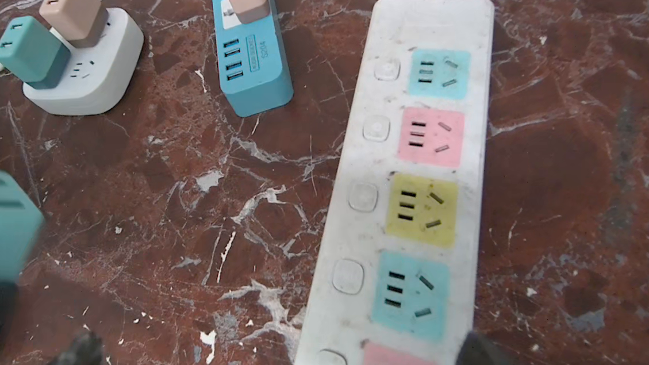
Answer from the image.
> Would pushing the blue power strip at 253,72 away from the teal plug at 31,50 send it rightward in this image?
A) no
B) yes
B
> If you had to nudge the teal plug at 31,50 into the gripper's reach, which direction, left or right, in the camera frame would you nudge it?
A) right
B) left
A
